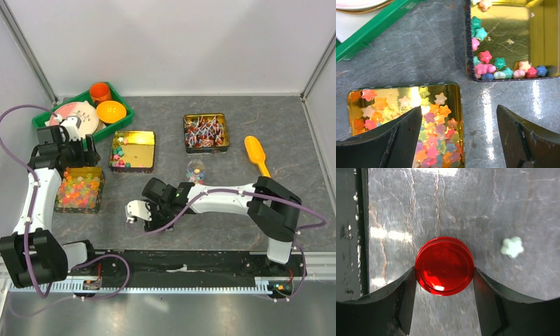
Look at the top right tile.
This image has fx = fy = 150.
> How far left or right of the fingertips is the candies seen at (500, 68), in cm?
Right 7.7cm.
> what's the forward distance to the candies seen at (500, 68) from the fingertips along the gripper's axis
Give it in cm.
About 13.9cm.
